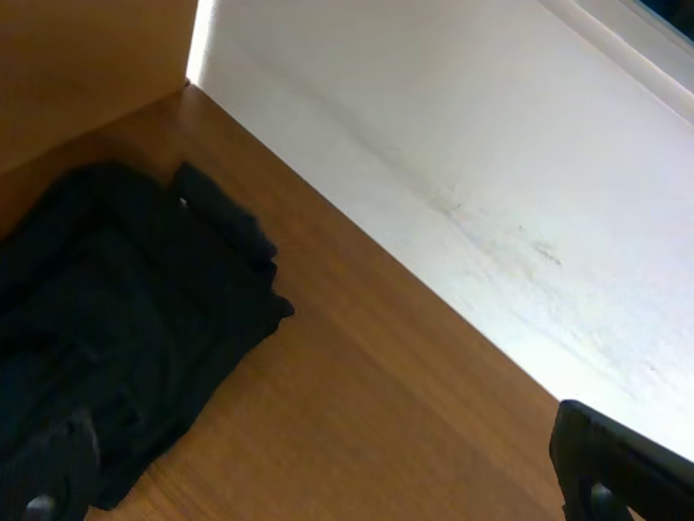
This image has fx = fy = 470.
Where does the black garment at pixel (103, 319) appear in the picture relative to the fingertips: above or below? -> In the picture, the black garment at pixel (103, 319) is above the fingertips.
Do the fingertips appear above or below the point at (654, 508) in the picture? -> The fingertips appear above the point at (654, 508) in the picture.
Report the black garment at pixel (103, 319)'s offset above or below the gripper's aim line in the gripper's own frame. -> Move 0.159 m down.
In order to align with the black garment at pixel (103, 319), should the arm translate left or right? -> Left, no doubt.
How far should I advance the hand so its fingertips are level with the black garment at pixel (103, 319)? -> Close to 0.283 m.
